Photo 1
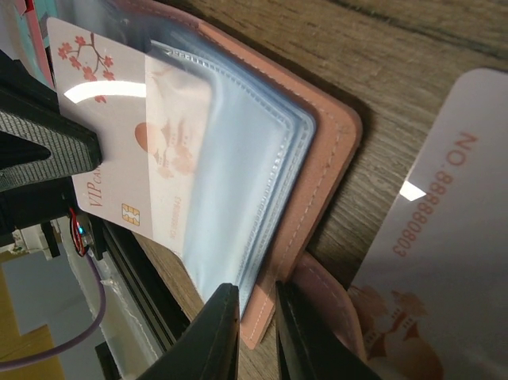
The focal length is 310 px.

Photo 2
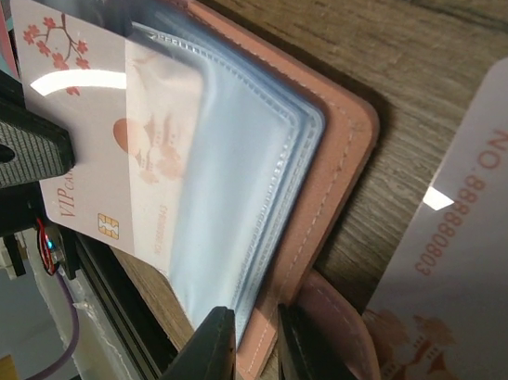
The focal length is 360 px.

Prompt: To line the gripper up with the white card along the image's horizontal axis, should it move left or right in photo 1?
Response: left

